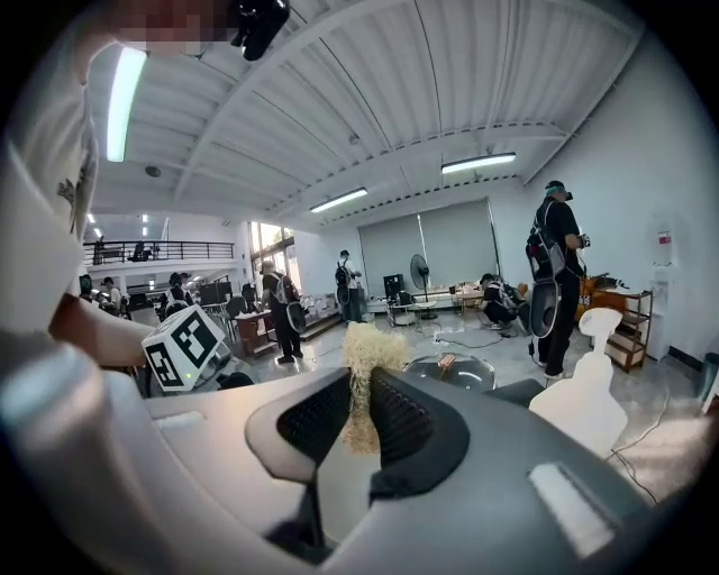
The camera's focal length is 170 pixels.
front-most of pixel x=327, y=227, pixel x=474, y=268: pixel x=474, y=268
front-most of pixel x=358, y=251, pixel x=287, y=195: pixel x=287, y=195
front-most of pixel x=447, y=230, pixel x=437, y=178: pixel x=437, y=178
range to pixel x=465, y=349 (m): 1.87
